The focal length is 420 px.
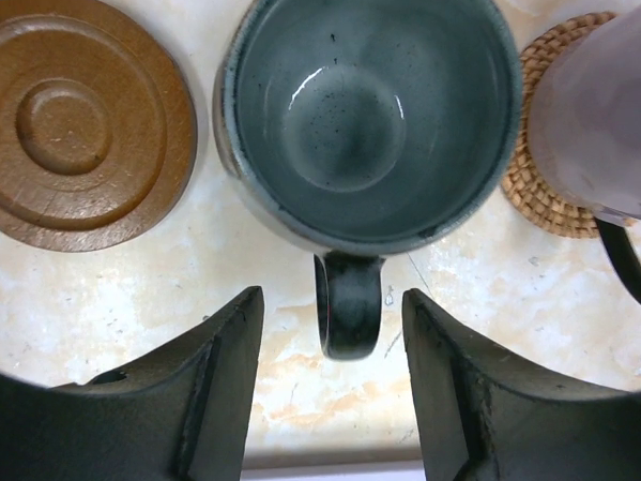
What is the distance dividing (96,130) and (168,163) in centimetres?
3.5

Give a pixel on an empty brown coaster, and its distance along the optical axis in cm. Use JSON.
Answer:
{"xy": [80, 117], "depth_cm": 18.7}

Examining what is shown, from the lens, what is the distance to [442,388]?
0.093 metres

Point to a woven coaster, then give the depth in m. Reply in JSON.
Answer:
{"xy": [545, 197], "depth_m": 0.204}

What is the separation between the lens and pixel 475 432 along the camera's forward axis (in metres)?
0.072

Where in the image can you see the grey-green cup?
(368, 107)

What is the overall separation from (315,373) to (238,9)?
17.9 centimetres

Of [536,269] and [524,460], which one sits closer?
[524,460]

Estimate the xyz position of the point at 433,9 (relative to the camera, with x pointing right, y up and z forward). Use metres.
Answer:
(0.030, 0.061, 0.110)

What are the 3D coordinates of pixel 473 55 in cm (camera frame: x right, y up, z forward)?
(4.1, 4.9, 11.1)

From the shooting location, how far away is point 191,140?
0.618ft

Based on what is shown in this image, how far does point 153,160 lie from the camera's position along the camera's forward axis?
189mm

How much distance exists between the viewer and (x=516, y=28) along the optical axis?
0.196 meters

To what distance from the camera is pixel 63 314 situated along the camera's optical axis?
0.677 ft

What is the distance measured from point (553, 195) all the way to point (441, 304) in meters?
0.078

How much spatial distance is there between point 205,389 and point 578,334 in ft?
0.708

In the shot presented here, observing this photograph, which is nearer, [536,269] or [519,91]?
[519,91]

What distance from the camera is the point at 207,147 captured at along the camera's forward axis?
0.198 metres

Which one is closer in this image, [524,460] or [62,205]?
[524,460]

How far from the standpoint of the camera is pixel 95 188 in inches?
7.45
